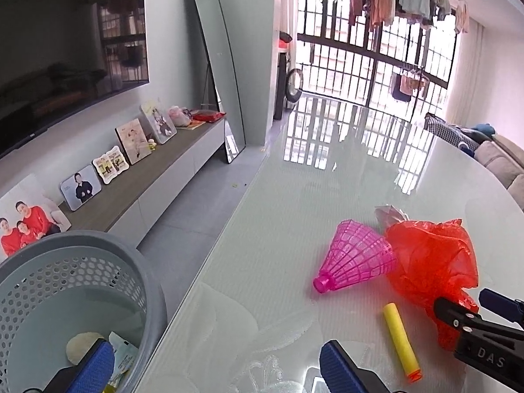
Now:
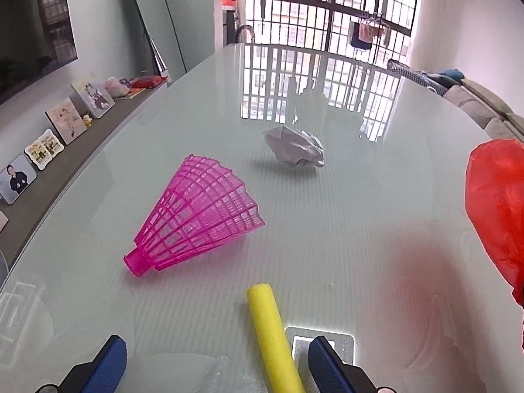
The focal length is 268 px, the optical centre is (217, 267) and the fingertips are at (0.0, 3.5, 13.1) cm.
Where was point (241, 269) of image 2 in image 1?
[374, 294]
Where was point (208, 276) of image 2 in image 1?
[357, 295]
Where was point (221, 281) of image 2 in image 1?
[365, 299]
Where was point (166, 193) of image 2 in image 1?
[339, 242]
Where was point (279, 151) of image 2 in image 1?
[384, 220]
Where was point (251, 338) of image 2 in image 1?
[385, 334]
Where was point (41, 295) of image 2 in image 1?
[234, 298]
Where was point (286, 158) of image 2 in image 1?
[387, 225]
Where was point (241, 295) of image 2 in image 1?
[377, 308]
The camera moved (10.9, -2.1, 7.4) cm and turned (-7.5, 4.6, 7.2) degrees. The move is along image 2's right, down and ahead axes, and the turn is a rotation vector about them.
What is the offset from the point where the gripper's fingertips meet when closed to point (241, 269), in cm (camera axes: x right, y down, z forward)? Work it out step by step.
Same point in image 1: (374, 294)
Lens distortion: too large to triangulate
Depth: about 14.7 cm
Right of the camera = (x - centre x) * depth / focal length = (241 - 217) * 14.7 / 268 = 1.3 cm
Down from the camera = (y - centre y) * depth / focal length = (269 - 267) * 14.7 / 268 = 0.1 cm
From the fingertips = (right, down, depth) - fingertips = (1.3, 0.1, 14.7) - (0.0, 3.5, 13.1) = (1.3, -3.4, 1.6) cm
Between the fingers? no
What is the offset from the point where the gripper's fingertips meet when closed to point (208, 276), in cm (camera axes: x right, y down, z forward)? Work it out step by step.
Same point in image 1: (357, 295)
Lens distortion: too large to triangulate
Depth: about 14.4 cm
Right of the camera = (x - centre x) * depth / focal length = (208 - 217) * 14.4 / 268 = -0.5 cm
Down from the camera = (y - centre y) * depth / focal length = (276 - 267) * 14.4 / 268 = 0.5 cm
From the fingertips = (right, down, depth) - fingertips = (-0.5, 0.5, 14.4) - (0.0, 3.5, 13.1) = (-0.5, -3.0, 1.3) cm
Between the fingers? no
